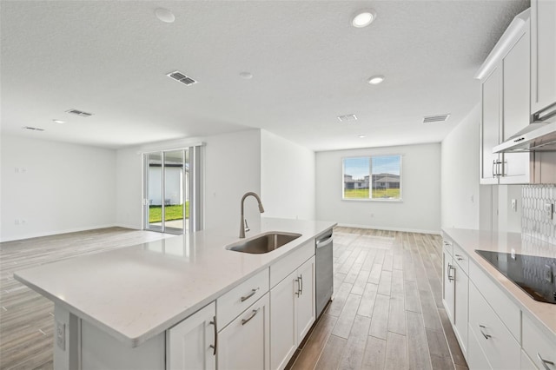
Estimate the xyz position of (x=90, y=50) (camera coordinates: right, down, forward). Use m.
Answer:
(-1.76, -1.26, 2.12)

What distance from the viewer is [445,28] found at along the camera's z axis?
1783mm

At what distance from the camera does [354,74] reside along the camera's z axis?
2.53 metres

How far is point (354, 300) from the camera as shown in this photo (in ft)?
8.79

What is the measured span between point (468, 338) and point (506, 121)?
1.61 metres

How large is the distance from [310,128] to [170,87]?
294cm

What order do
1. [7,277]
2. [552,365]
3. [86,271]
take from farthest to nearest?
[7,277] → [86,271] → [552,365]

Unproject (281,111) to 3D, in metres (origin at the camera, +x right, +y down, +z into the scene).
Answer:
(0.05, -1.25, 3.85)

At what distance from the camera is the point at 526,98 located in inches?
56.4

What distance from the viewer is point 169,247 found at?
1621 millimetres

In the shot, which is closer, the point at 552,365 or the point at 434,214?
the point at 552,365

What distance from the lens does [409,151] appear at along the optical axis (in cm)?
673

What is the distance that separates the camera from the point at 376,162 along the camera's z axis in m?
7.21

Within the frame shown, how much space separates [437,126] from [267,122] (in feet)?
11.5

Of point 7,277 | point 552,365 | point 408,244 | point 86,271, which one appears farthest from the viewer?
point 408,244

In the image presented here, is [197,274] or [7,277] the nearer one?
[197,274]

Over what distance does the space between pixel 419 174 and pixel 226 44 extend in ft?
21.6

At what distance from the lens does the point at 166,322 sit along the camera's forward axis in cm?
75

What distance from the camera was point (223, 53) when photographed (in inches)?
84.7

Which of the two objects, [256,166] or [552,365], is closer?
[552,365]

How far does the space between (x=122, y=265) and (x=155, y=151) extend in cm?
650

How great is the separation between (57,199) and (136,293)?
26.6 feet

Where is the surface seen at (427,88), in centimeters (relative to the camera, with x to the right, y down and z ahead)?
(191, -124, 288)
